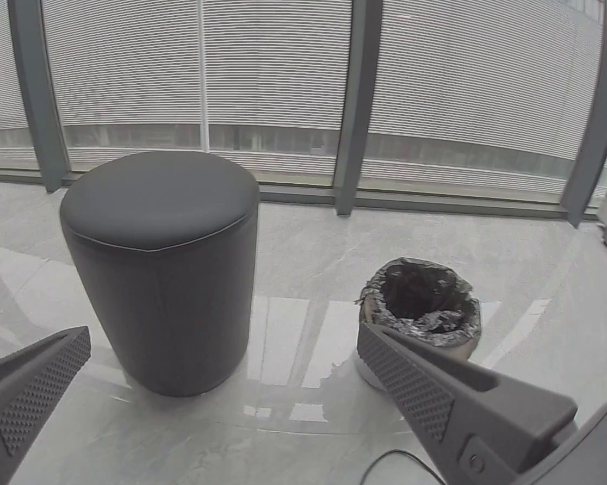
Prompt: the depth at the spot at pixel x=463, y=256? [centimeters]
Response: 100.0 centimeters

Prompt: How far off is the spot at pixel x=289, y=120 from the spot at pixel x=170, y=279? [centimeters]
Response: 86.0 centimeters

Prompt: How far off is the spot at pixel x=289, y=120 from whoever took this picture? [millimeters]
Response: 1017 millimeters

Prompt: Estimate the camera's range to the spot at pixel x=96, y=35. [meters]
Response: 0.716 meters

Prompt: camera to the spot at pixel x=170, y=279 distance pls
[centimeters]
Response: 33.7 centimeters

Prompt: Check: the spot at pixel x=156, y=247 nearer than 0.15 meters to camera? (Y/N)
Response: N

